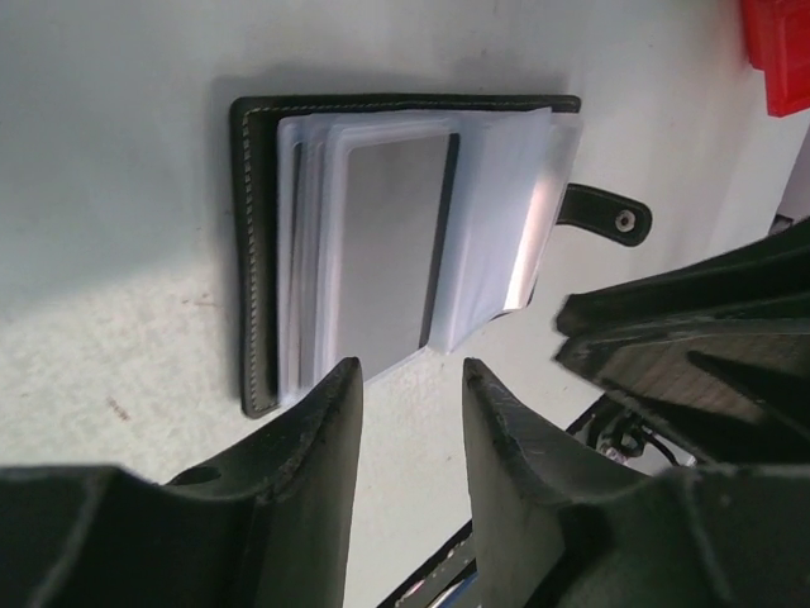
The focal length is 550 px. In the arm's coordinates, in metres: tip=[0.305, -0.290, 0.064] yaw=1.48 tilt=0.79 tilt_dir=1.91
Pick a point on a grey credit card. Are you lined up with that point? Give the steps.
Grey credit card: pixel (400, 171)
Spot straight below the gripper: (335, 318)
Offset right in the image ≈ 0.030 m
Offset up in the image ≈ 0.039 m
Image right, in the arm's axes = (cos(yaw), sin(yaw)) = (cos(1.48), sin(1.48)) = (0.091, 0.996)
Image up, in the arm's axes = (-sin(yaw), cos(yaw)) = (-0.996, 0.091)
Move = offset right × image right + offset up × image up = 0.030 × (0.091, 0.996) + 0.039 × (-0.996, 0.091) = (-0.036, 0.033) m
New position = tip + move = (0.305, -0.290) + (-0.036, 0.033) = (0.269, -0.257) m
Length of the move = √((-0.036)² + 0.033²) = 0.049 m
Lined up (within 0.02 m)? 0.049 ≥ 0.02, so no
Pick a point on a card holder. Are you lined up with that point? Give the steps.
Card holder: pixel (258, 113)
Spot straight below the gripper: (335, 318)
Offset right in the image ≈ -0.010 m
Offset up in the image ≈ 0.061 m
Image right, in the arm's axes = (cos(yaw), sin(yaw)) = (cos(1.48), sin(1.48)) = (0.091, 0.996)
Image up, in the arm's axes = (-sin(yaw), cos(yaw)) = (-0.996, 0.091)
Move = offset right × image right + offset up × image up = -0.010 × (0.091, 0.996) + 0.061 × (-0.996, 0.091) = (-0.062, -0.004) m
New position = tip + move = (0.305, -0.290) + (-0.062, -0.004) = (0.243, -0.294) m
Length of the move = √((-0.062)² + (-0.004)²) = 0.062 m
Lined up (within 0.02 m)? 0.062 ≥ 0.02, so no
